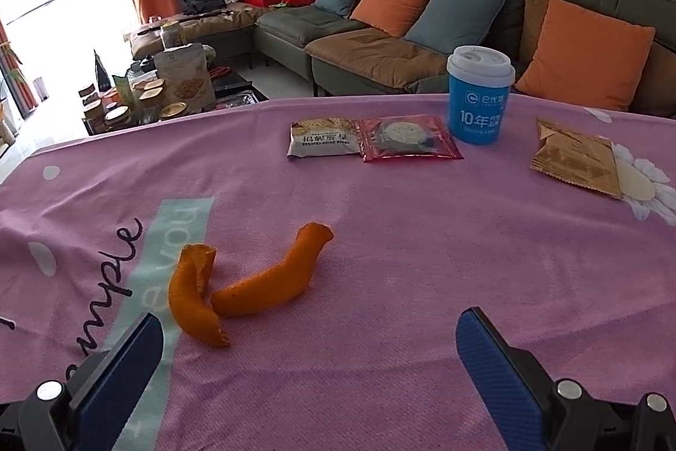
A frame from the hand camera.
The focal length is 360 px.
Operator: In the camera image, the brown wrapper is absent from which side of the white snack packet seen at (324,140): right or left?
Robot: left
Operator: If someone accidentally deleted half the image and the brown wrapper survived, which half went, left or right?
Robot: left
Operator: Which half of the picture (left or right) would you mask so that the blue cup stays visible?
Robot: left
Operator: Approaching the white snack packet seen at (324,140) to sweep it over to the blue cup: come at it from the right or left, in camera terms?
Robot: left
